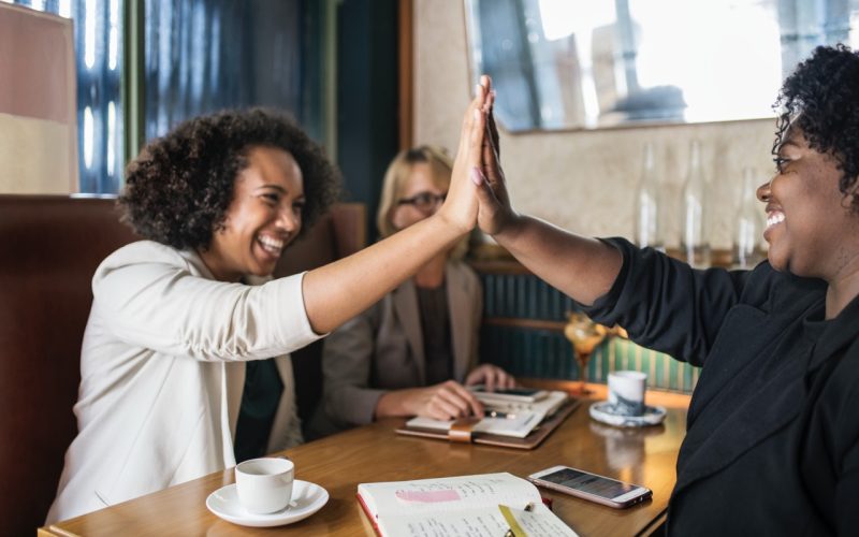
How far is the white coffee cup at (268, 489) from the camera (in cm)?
107.5
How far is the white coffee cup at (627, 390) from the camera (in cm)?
176.0
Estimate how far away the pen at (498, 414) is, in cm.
168.1
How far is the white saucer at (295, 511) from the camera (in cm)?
111.8
